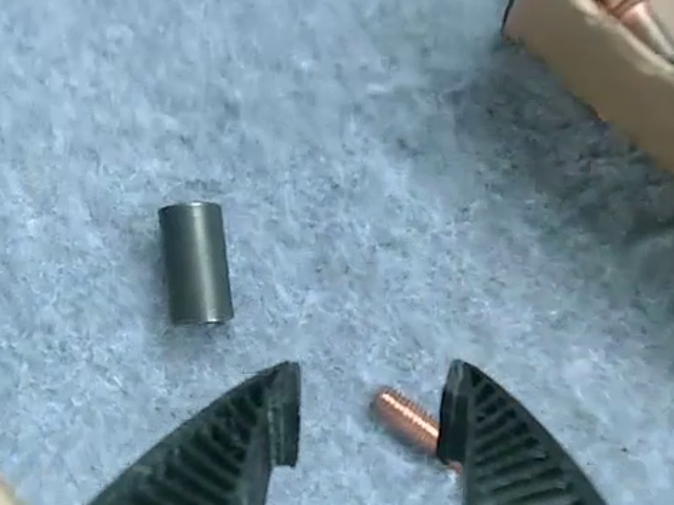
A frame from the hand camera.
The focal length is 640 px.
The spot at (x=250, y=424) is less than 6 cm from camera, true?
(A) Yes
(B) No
B
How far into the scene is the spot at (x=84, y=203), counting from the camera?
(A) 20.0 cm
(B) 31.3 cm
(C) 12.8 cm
A
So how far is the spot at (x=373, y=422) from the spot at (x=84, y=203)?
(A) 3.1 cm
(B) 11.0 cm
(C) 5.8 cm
B
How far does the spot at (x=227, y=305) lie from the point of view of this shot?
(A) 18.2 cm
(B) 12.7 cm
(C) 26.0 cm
A
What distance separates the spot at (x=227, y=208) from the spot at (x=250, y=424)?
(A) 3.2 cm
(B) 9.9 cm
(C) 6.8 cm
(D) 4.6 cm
B
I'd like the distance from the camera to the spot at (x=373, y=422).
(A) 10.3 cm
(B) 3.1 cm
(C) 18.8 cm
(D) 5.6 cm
C
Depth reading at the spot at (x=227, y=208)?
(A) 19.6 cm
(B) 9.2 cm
A
